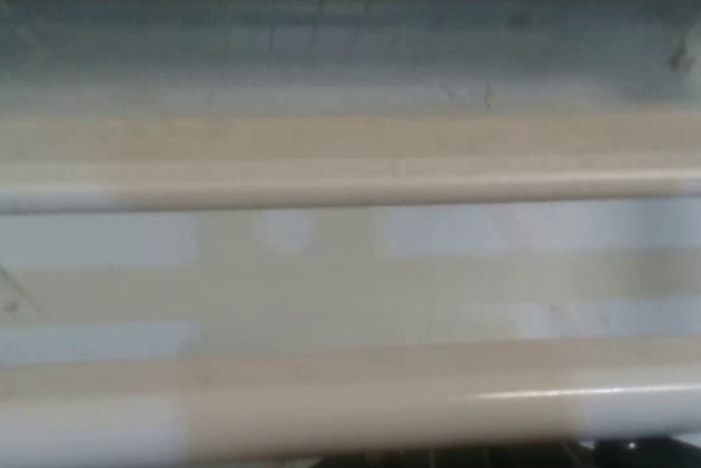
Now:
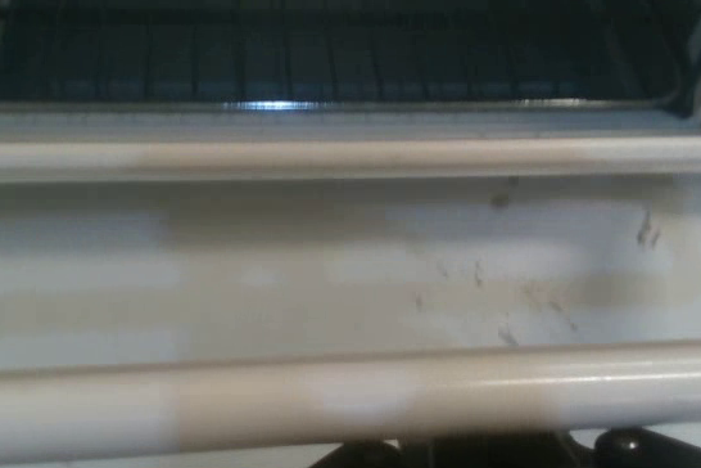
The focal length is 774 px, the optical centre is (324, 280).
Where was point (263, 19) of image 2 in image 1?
out of view
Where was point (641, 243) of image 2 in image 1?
[671, 70]
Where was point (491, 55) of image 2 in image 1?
out of view
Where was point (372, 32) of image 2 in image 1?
out of view
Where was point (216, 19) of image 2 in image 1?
out of view
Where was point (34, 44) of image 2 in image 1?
out of view
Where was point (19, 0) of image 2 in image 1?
out of view
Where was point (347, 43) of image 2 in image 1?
out of view
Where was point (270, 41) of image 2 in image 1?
out of view
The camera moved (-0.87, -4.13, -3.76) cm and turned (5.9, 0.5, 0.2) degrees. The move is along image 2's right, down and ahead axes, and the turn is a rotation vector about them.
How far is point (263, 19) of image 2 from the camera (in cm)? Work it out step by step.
Same point in image 1: out of view, so can't triangulate
Estimated depth ≈ 47.3 cm
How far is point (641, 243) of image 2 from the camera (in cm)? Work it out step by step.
Same point in image 1: (671, 70)
Lens distortion: small
Without the rotation = (671, 70) rotated by (-5.9, -0.5, -0.2) degrees = (655, 153)
Disparity in y = 153 - 243 = -90 px
Pixels from centre = 153 - 280 = -127 px
Depth = (focal length × move down - pixels from centre × move ahead) / disparity = (774 × (-4.13) - (-127) × (-3.76)) / (-90) = (-3196.62 - 477.52) / (-90) = -3674.14 / (-90) = 40.8 cm
